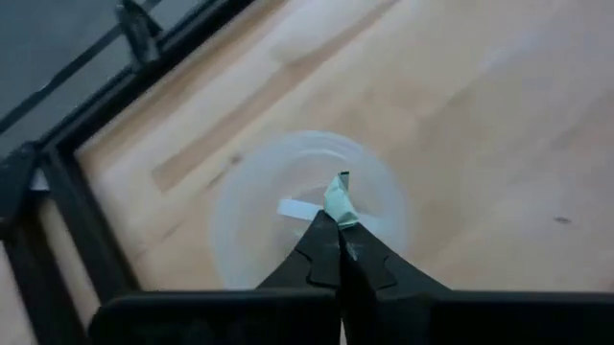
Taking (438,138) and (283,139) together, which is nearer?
(438,138)

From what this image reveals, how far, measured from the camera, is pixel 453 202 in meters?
0.206

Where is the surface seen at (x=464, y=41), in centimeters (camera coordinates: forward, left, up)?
(23.5, -11.9, 10.2)

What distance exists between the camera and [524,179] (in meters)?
0.201

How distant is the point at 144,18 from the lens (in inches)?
11.22

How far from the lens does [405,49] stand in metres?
0.244

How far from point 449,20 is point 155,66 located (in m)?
0.255

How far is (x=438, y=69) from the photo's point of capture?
0.767ft

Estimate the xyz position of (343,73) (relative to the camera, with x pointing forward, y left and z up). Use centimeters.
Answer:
(25.1, -2.8, 8.2)

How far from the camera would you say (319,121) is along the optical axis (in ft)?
0.800

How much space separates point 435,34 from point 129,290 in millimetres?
304

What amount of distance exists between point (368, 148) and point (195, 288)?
6.51 inches

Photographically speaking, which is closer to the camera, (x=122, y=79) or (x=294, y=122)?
(x=294, y=122)

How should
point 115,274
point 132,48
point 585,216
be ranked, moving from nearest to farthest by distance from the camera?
point 585,216 < point 115,274 < point 132,48

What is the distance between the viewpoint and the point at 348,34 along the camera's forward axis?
0.260 m

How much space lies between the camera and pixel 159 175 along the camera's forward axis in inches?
10.32

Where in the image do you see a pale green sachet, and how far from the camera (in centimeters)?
(338,198), 10.3 centimeters

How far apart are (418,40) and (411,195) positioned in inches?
4.94
